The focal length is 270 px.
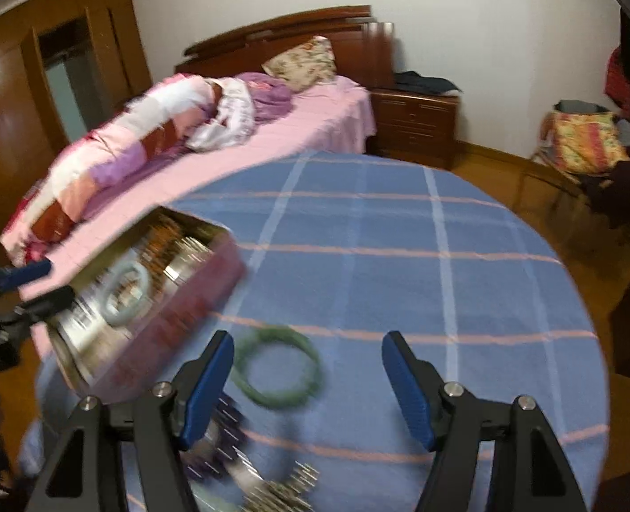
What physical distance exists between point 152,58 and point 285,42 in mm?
1893

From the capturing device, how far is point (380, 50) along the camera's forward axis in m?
1.311

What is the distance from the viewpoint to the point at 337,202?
31.7 centimetres

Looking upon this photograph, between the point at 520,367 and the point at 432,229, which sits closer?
the point at 520,367

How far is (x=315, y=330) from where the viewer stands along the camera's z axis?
0.678 feet

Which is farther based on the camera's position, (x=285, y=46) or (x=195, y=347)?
(x=285, y=46)

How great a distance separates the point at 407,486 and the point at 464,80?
2.084 m

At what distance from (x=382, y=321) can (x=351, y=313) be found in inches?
1.01

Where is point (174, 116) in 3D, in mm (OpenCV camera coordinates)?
(-526, -536, 842)

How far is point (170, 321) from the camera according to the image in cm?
19.5

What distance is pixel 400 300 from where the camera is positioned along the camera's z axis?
21.5cm

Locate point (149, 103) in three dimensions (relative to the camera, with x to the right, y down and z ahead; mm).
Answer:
(-612, -583, 774)

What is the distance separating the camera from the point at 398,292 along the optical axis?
8.69 inches

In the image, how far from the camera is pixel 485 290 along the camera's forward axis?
0.671 ft

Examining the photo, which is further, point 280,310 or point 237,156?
point 237,156

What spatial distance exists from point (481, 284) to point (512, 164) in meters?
2.047

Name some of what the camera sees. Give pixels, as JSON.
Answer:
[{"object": "green bangle", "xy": [279, 366]}]

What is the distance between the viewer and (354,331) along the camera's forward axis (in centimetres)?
20.2
